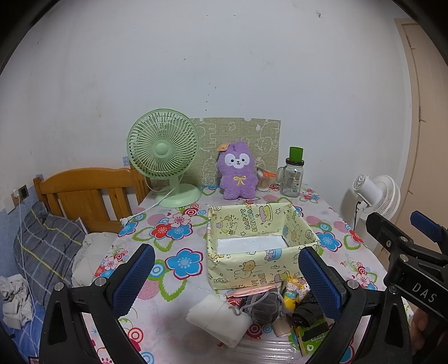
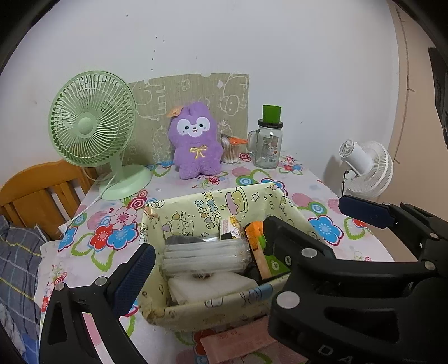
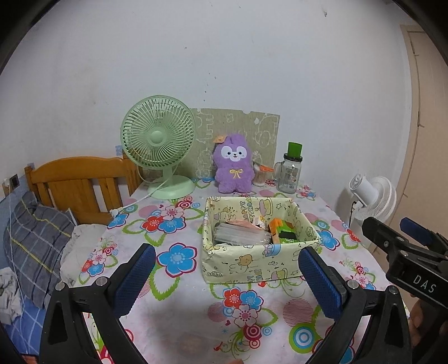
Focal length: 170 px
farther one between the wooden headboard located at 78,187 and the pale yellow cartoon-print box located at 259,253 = The wooden headboard.
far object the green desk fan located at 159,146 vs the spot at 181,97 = The spot at 181,97.
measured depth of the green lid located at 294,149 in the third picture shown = 553 mm.
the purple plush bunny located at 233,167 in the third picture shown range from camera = 574 mm.
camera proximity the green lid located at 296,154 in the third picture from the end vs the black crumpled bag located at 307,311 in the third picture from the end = The black crumpled bag.
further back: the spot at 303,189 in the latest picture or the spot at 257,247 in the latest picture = The spot at 303,189 in the latest picture.
